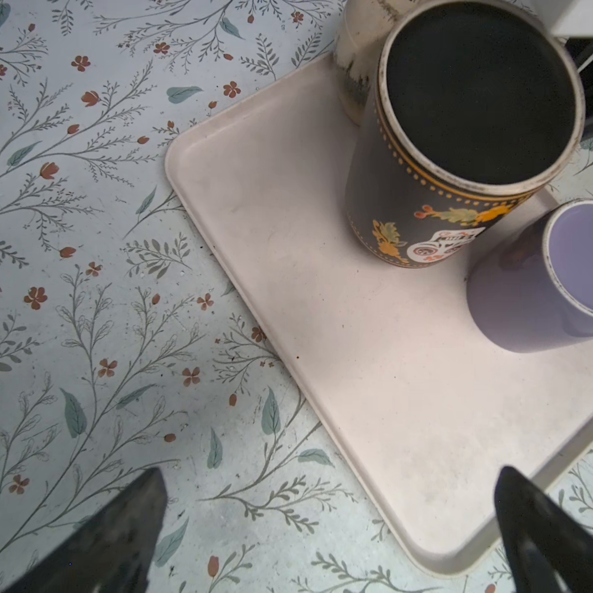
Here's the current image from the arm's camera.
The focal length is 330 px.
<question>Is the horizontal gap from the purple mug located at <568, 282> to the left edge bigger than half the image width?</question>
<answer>Yes.</answer>
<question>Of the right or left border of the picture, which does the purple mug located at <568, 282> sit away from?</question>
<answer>Left.</answer>
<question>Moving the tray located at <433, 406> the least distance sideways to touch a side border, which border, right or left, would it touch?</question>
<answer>Right.</answer>
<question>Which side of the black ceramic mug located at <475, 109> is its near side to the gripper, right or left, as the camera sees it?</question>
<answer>Left.</answer>
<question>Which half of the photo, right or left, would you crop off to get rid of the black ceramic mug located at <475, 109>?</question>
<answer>Right.</answer>
